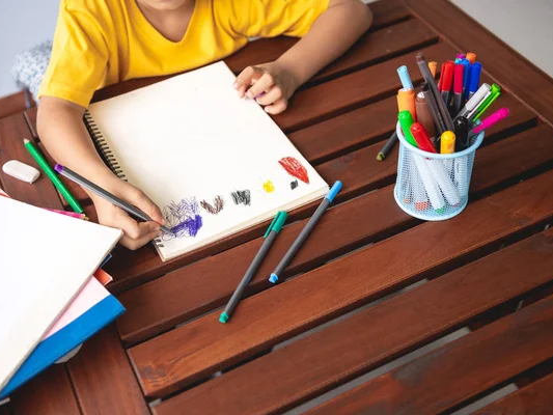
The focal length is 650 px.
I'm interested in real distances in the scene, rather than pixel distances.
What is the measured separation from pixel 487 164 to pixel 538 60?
1.01 metres

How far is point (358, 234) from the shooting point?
739mm

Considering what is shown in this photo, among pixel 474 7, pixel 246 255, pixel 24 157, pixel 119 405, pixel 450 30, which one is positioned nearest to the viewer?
pixel 119 405

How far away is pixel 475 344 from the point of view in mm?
629

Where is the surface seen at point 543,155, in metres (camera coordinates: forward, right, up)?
(0.82, 0.33, 0.07)

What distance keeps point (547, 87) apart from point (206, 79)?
0.48 m

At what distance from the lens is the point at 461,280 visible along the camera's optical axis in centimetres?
68

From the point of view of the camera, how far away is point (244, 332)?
0.65 meters

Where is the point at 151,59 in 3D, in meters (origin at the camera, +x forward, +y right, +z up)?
(0.99, -0.19, 0.22)

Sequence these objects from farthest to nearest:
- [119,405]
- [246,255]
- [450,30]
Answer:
[450,30] > [246,255] > [119,405]

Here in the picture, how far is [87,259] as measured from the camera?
0.69m

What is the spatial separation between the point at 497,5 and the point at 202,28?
1176mm

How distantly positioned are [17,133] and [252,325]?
18.6 inches

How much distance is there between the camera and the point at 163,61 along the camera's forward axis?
1.00m

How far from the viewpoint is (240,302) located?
26.8 inches

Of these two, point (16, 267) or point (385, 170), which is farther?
point (385, 170)

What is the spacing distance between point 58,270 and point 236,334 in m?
0.20

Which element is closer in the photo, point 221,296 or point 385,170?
point 221,296

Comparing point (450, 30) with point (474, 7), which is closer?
point (450, 30)

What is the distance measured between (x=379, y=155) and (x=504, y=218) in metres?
0.17

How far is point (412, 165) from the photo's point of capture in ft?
2.38

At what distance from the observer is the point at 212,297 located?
684 mm

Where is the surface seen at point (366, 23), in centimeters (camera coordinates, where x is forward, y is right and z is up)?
(103, 14, 29)
